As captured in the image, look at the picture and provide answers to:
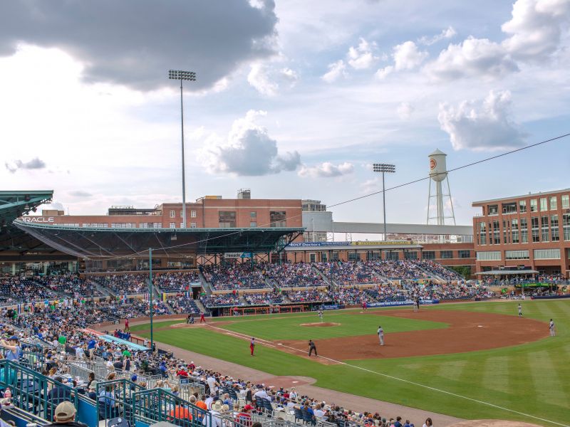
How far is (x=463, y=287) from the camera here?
77812 mm

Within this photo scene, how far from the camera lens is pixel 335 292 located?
70562 mm

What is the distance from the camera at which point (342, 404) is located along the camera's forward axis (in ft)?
73.4

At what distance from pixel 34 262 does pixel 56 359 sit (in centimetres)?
4816

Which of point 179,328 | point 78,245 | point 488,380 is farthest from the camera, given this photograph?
point 78,245

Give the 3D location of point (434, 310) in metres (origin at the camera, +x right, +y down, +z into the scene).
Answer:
(17.02, 11.04, 60.31)

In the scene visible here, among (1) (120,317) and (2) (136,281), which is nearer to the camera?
(1) (120,317)

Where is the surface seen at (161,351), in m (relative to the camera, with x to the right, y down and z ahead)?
(-7.86, 8.77, 33.81)

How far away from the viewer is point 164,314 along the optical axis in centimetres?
5831

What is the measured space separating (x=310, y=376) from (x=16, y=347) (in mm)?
16289

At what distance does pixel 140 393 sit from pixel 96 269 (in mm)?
59304

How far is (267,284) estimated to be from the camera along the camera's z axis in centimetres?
7019

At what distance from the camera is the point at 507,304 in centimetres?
6525

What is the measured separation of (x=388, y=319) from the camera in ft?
173

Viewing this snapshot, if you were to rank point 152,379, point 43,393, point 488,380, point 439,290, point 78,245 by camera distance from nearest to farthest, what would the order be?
point 43,393
point 152,379
point 488,380
point 78,245
point 439,290

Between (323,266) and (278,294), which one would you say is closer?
(278,294)

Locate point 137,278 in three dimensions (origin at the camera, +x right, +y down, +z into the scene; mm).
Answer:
(-18498, 8157, 66500)

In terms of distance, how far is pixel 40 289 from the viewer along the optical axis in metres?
55.2

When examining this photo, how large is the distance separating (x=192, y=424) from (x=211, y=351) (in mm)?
25922

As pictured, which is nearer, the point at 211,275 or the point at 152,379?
the point at 152,379

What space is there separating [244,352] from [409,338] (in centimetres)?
1285

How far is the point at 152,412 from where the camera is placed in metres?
11.9

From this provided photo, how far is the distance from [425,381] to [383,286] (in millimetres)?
49661
